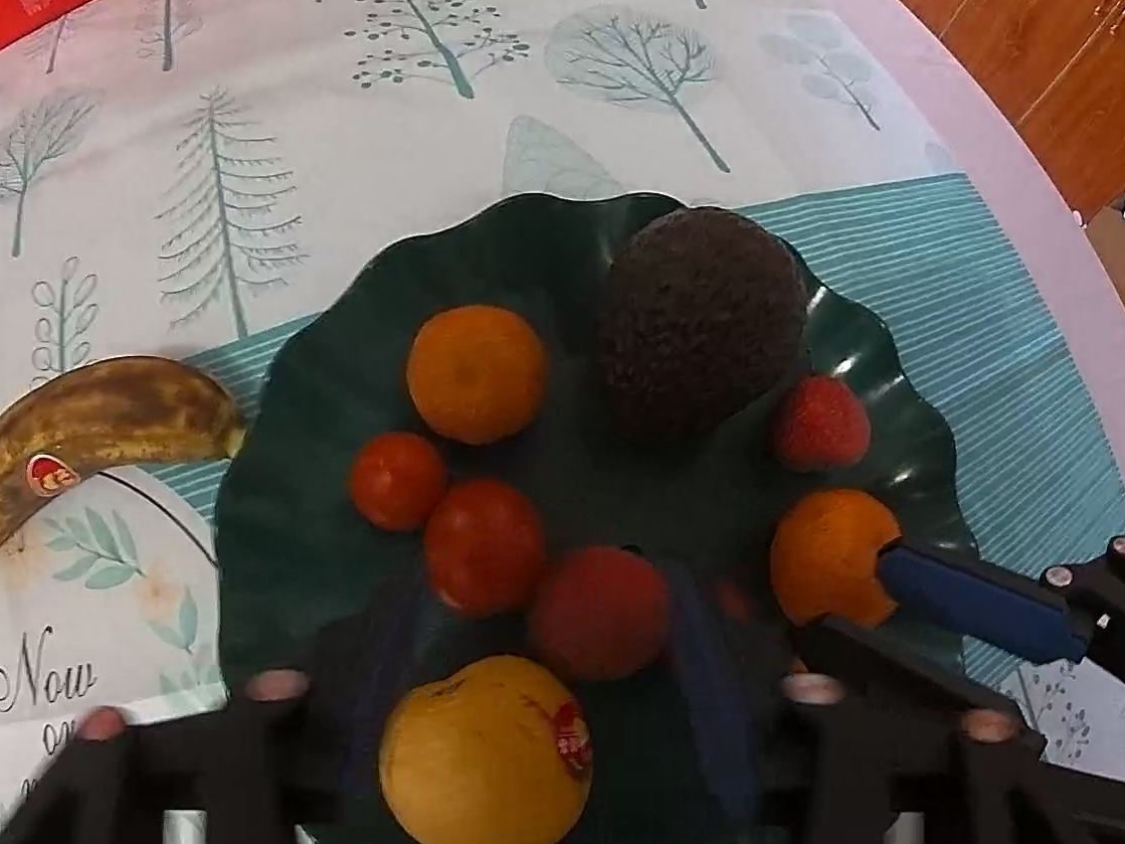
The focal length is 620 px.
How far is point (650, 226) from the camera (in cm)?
17.0
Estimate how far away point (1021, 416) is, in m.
0.228
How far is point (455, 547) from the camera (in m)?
0.155
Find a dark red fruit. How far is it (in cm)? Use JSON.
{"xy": [599, 613], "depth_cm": 14.6}
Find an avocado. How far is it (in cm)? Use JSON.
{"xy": [700, 326], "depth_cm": 15.7}
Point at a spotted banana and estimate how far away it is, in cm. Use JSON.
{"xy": [87, 436], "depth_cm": 15.6}
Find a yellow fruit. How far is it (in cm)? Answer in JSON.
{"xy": [480, 756], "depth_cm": 12.0}
